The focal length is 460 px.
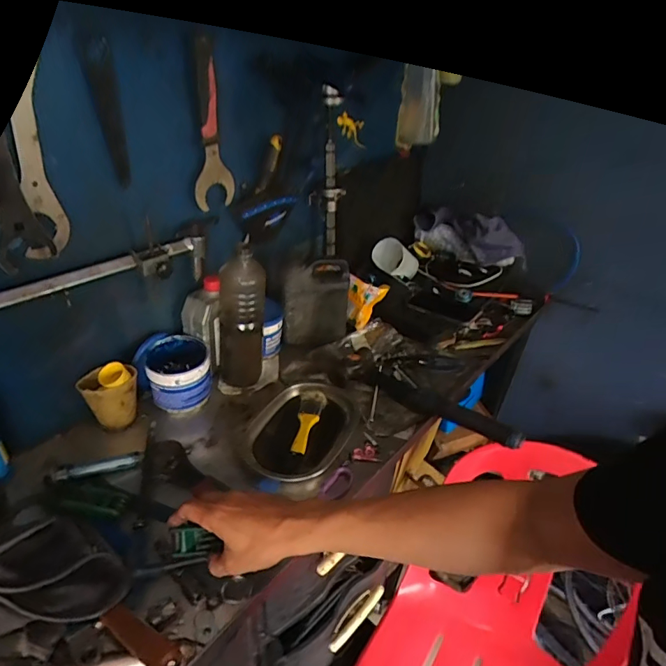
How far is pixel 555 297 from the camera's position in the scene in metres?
1.078

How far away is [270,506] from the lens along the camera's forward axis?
491 mm

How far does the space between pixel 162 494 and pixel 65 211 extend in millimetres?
411

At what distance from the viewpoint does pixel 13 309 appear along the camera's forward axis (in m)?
0.585

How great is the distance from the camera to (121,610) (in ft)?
1.644

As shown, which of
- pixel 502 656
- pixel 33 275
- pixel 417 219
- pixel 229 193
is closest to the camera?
pixel 33 275

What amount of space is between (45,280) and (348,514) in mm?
486

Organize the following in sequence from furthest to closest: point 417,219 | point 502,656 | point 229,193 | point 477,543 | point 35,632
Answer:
point 417,219 > point 502,656 > point 229,193 > point 35,632 > point 477,543

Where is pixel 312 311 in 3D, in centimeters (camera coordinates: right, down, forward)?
(-4.1, -4.2, 91.0)

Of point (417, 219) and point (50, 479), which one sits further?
point (417, 219)

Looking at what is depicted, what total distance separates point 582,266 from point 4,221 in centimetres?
101.5

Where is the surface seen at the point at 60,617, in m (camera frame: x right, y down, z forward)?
(-0.286, 0.298, 0.484)

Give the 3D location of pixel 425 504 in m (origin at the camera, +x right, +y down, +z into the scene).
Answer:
(0.090, 0.167, 0.451)

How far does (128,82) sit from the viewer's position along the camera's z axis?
0.586 meters

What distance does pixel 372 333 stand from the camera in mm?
989

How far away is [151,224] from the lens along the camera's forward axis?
690mm

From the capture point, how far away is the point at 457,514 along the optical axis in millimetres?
437

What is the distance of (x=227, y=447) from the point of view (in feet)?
2.377

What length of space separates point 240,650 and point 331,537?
1.055 feet

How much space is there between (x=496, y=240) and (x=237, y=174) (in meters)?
0.643

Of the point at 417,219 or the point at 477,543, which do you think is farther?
the point at 417,219

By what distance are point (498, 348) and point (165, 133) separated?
760 mm
